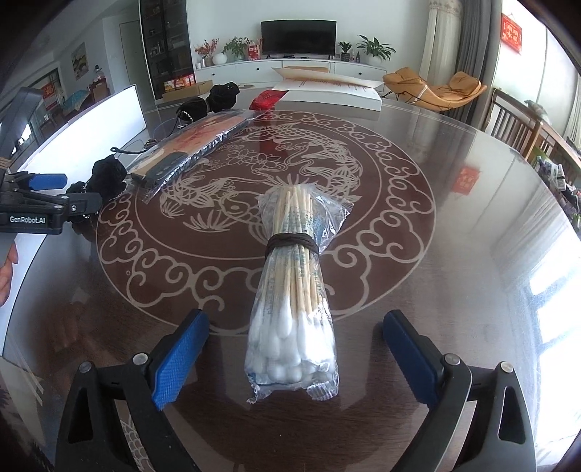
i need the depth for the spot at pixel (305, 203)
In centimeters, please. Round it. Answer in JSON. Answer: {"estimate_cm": 13}
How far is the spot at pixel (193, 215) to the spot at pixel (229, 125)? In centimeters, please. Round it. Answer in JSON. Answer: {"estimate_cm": 15}
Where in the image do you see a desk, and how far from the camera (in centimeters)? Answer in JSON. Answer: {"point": [453, 217], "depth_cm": 16}
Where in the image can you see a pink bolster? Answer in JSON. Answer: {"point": null}
